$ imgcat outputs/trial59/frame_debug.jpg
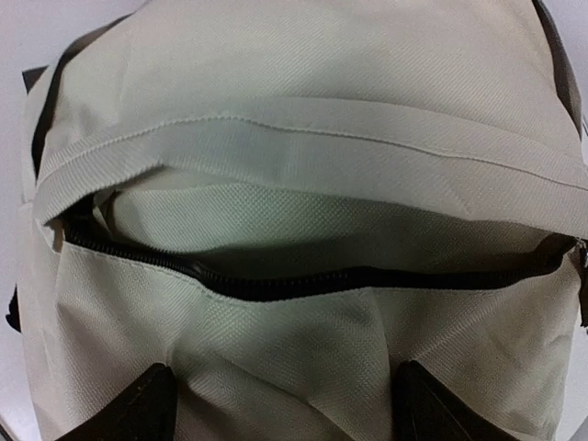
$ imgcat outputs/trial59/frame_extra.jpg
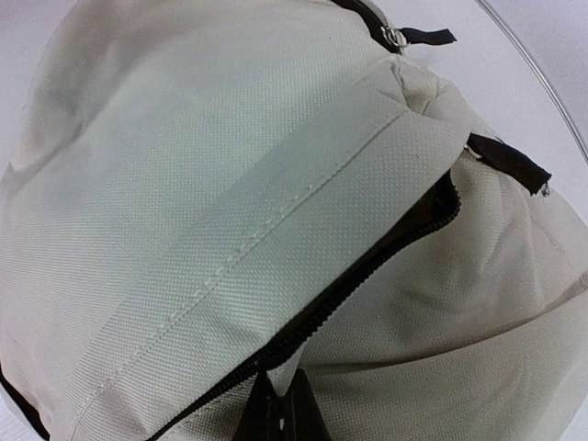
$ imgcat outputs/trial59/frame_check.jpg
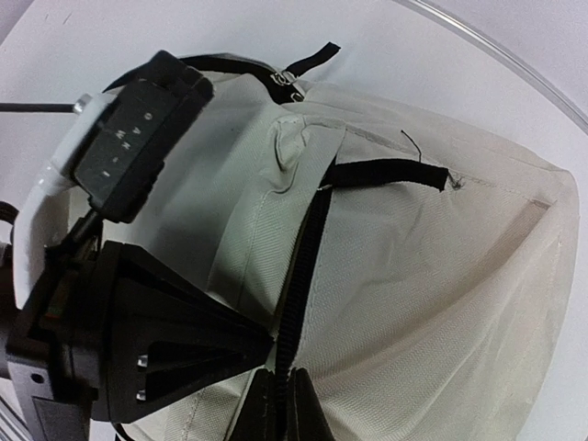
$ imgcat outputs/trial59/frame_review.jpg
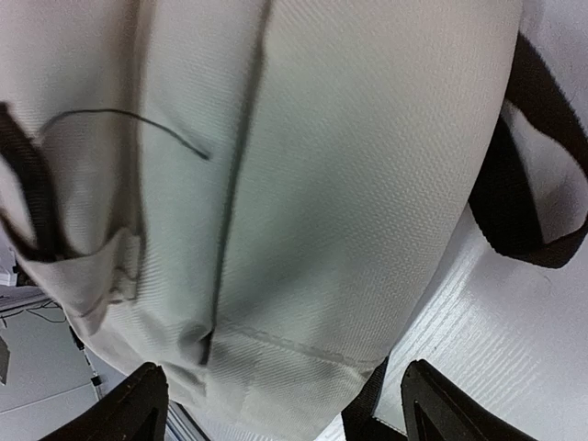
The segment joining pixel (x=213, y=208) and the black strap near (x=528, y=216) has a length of 12 centimeters.
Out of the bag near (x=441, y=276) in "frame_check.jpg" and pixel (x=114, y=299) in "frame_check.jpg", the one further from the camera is the bag near (x=441, y=276) in "frame_check.jpg".
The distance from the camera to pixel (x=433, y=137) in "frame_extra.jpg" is 8 centimeters.
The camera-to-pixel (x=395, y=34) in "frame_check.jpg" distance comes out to 29 centimeters.
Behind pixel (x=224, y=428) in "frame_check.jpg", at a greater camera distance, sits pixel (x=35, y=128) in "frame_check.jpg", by 16 centimeters.
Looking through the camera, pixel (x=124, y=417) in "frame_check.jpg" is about 10 centimeters away.
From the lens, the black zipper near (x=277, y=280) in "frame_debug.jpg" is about 9 centimeters away.
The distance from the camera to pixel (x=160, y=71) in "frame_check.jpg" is 8 centimeters.
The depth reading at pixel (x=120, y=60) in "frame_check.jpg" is 30 centimeters.
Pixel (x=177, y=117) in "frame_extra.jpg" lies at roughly 12 centimeters from the camera.
